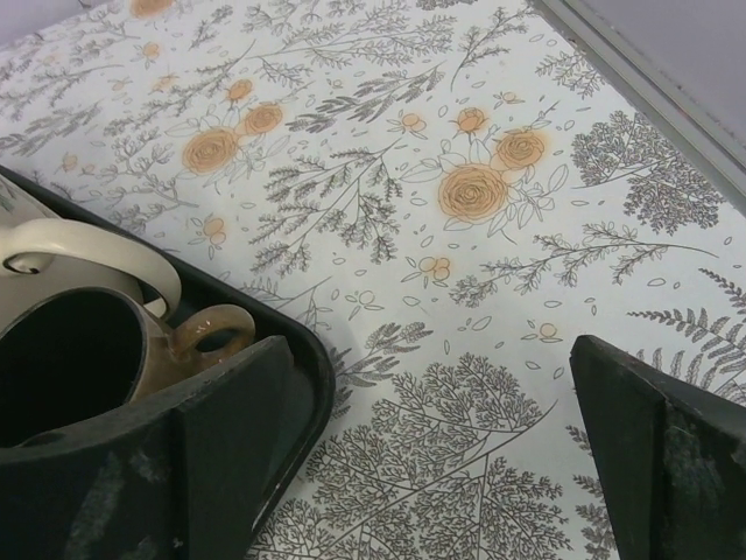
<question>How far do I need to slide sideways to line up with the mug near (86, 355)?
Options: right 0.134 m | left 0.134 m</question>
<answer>left 0.134 m</answer>
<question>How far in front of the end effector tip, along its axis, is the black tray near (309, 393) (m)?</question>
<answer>0.034 m</answer>
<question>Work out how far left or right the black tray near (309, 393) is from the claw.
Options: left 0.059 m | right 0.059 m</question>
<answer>left 0.059 m</answer>
